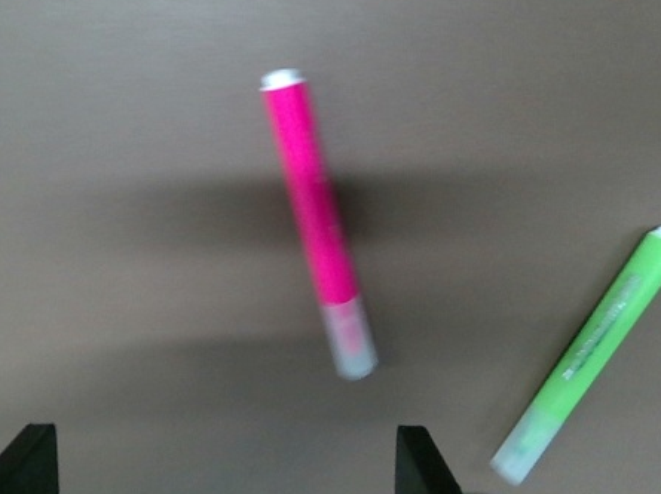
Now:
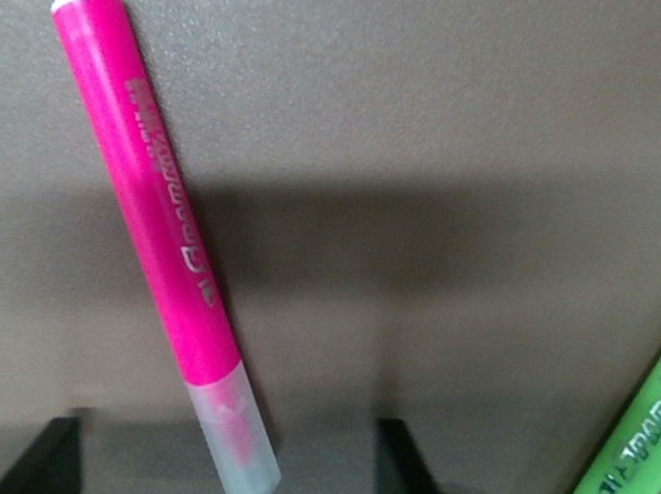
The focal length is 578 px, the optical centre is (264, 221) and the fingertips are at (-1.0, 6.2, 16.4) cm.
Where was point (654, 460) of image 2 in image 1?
[596, 355]
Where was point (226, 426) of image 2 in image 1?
[344, 330]
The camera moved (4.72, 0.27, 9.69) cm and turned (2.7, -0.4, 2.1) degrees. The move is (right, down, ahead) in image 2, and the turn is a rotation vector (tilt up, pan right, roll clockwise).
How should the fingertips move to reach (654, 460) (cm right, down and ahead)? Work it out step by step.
Same point in image 1: (596, 355)
Lens distortion: small
With the camera's turn undone = (596, 355) rotated by (-2.7, 0.4, -2.1) degrees = (611, 372)
Parallax in y = 372 − 460 = -88 px
Pixels from centre = 372 − 221 = 151 px
Depth = (focal length × move down − pixels from centre × move ahead) ÷ parallax = (578 × 0.27 − 151 × 9.69) ÷ (-88) = (156.06 − 1463.19) ÷ (-88) = -1307.13 ÷ (-88) = 14.9 cm
Right of the camera = (x − centre x) × depth ÷ focal length = (654 − 264) × 14.9 ÷ 578 = 10.1 cm
Down from the camera = (y − centre y) × depth ÷ focal length = (460 − 221) × 14.9 ÷ 578 = 6.2 cm
From the fingertips = (right, down, depth) − fingertips = (10.1, 6.2, 14.9) − (-1.0, 6.2, 16.4) = (11.1, 0.0, -1.5) cm
If I closed now, would that point be between the fingertips? no
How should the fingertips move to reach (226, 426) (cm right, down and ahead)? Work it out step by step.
Same point in image 1: (344, 330)
Lens distortion: small
With the camera's turn undone = (344, 330) rotated by (-2.7, 0.4, -2.1) degrees = (353, 355)
Parallax in x = 353 − 226 = 127 px
Pixels from centre = 353 − 264 = 89 px
Depth = (focal length × move right − pixels from centre × move ahead) ÷ parallax = (578 × 4.72 − 89 × 9.69) ÷ 127 = (2728.16 − 862.41) ÷ 127 = 1865.75 ÷ 127 = 14.7 cm
Right of the camera = (x − centre x) × depth ÷ focal length = (226 − 264) × 14.7 ÷ 578 = -1.0 cm
Down from the camera = (y − centre y) × depth ÷ focal length = (426 − 221) × 14.7 ÷ 578 = 5.2 cm
From the fingertips = (right, down, depth) − fingertips = (-1.0, 5.2, 14.7) − (-1.0, 6.2, 16.4) = (0.0, -1.0, -1.7) cm
If I closed now, would that point be between the fingertips? maybe
